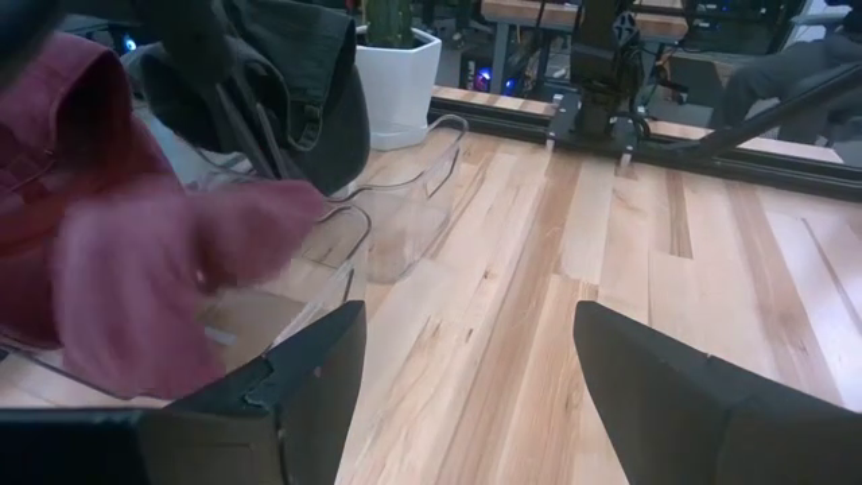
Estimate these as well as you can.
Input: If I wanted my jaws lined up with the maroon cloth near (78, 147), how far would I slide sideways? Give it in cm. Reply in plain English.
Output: Centering the tool tip on the maroon cloth near (78, 147) calls for a sideways translation of 26.8cm to the left.
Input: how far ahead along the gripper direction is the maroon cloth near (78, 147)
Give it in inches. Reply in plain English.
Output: The along-axis distance from the fingertips to the maroon cloth near (78, 147) works out to 8.7in.
